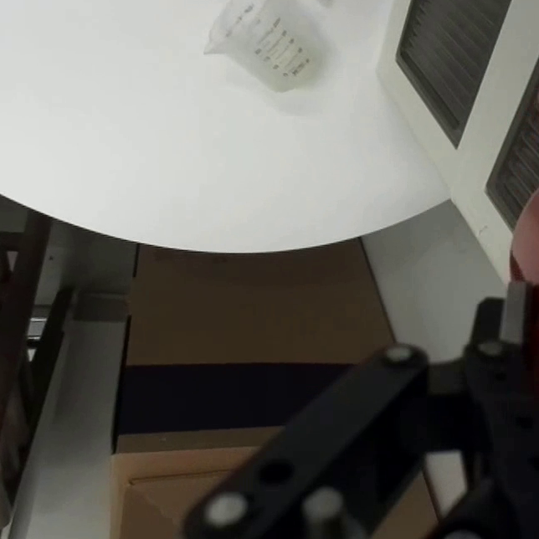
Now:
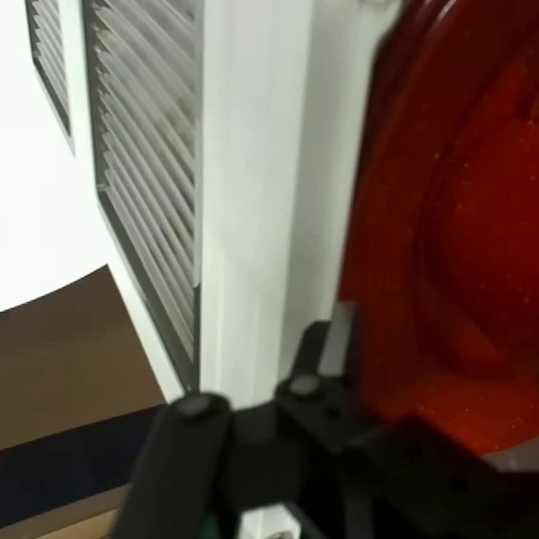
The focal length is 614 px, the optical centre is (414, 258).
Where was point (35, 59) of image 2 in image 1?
[403, 53]
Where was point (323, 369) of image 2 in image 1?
on the gripper
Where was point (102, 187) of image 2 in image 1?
[501, 180]
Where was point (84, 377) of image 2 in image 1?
[291, 320]
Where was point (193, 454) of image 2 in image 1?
on the gripper
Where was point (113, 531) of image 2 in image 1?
on the gripper
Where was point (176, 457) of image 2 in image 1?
on the gripper
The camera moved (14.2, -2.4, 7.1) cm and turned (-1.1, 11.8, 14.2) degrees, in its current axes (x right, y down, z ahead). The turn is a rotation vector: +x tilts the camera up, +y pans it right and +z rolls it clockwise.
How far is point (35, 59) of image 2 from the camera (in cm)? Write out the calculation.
In image 1: (403, 53)
Lens distortion: small
Corrected for the turn = (403, 53) rotated by (1.1, -11.8, -14.2) degrees = (221, 58)
Shift in x = 221 - 35 = 186 px
Pixels from centre = 221 - 414 = -193 px
Depth = (focal length * move right - pixels from centre * move ahead) / shift = (614 * 14.2 - (-193) * 7.1) / 186 = (8718.8 - (-1370.3)) / 186 = 10089.1 / 186 = 54.2 cm
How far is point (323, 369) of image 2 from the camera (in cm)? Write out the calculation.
In image 1: it moves with the camera, so can't triangulate
Depth by eye ≈ 12.4 cm
